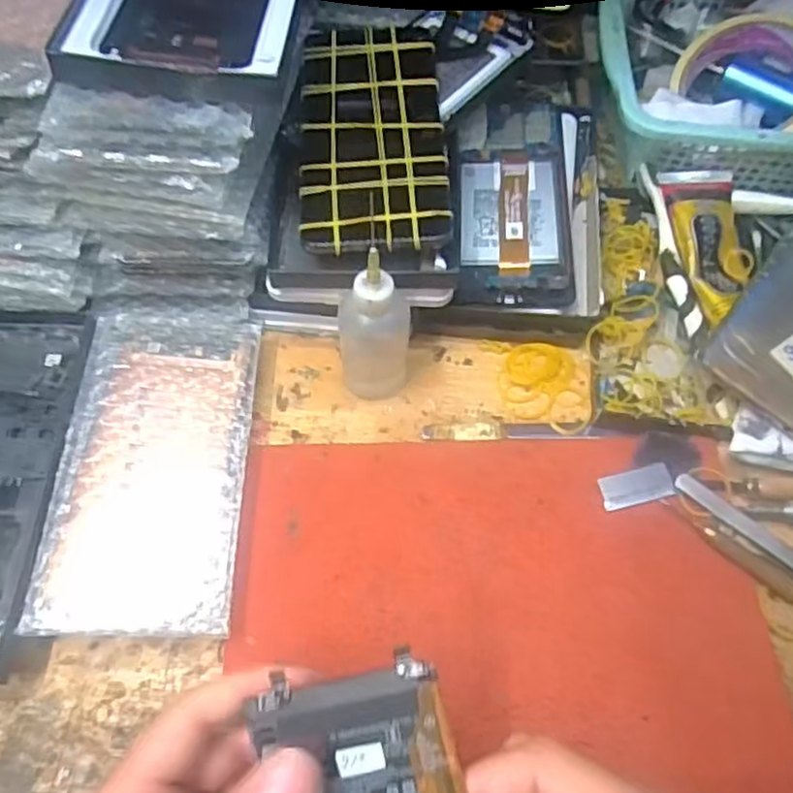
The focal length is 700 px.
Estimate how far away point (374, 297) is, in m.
0.334
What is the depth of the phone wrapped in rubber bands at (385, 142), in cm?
38.1
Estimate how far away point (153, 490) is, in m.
0.341
